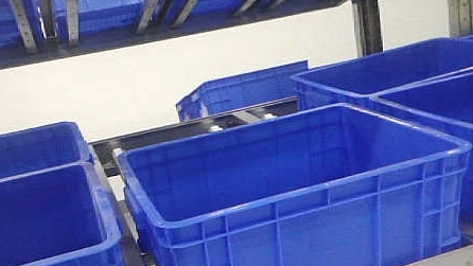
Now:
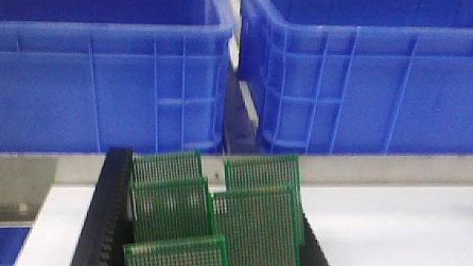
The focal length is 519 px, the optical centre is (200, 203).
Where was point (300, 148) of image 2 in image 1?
out of view
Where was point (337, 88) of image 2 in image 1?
[225, 260]
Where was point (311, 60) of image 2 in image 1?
[194, 246]
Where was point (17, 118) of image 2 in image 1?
out of view
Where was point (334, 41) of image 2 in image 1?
[209, 224]
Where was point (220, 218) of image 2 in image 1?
out of view
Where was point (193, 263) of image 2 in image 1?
out of view
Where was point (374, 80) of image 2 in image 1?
[253, 244]
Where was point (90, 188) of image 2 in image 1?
out of view
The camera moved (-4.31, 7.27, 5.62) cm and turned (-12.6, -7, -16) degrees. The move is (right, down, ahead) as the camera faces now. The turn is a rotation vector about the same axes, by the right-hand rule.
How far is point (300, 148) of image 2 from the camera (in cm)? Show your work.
In image 1: out of view, so can't triangulate
Depth by eye ≈ 59.8 cm
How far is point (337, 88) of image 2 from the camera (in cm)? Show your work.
In image 1: (225, 260)
Lens distortion: small
Corrected for the turn = (225, 260) rotated by (12.6, 7, 16) degrees = (288, 160)
Parallax in y = 160 − 88 = 72 px
Pixels from centre = 160 − 203 = -43 px
Depth = (focal length × move down − pixels from centre × move ahead) ÷ parallax = (519 × 7.27 − (-43) × 5.62) ÷ 72 = (3773.13 − (-241.66)) ÷ 72 = 4014.79 ÷ 72 = 55.8 cm
